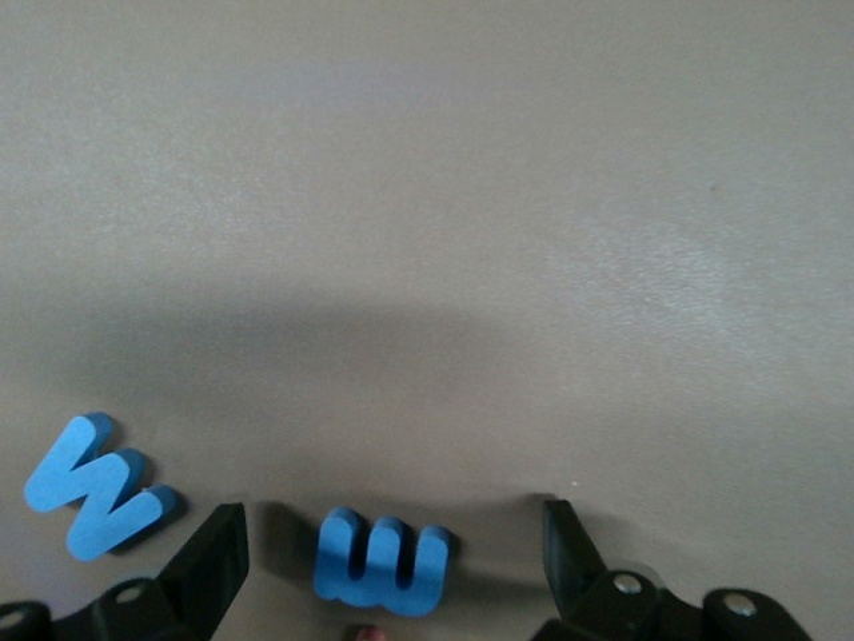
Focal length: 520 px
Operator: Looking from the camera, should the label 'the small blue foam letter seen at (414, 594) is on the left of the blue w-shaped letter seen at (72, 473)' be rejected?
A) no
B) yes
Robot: B
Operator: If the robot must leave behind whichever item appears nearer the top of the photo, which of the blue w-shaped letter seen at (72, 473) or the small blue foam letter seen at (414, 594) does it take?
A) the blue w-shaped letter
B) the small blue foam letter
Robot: B
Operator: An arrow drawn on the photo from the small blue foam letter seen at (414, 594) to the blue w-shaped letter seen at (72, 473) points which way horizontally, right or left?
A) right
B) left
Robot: B
